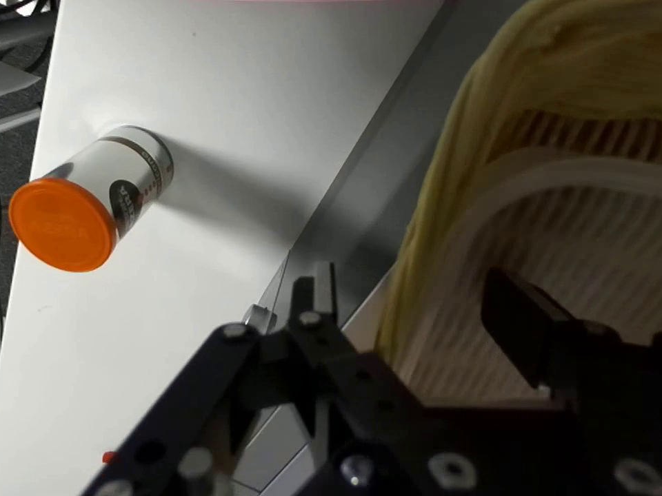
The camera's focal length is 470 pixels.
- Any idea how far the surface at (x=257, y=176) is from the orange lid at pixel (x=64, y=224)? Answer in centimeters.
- About 17.3cm
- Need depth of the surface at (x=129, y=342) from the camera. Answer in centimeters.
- About 57.7cm
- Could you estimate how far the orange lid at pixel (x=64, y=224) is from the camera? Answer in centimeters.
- About 33.1cm
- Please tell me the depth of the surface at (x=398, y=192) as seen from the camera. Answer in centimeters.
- About 21.8cm
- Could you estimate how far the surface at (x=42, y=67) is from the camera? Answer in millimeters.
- About 994mm
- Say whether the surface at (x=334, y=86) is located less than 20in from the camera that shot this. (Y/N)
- Y
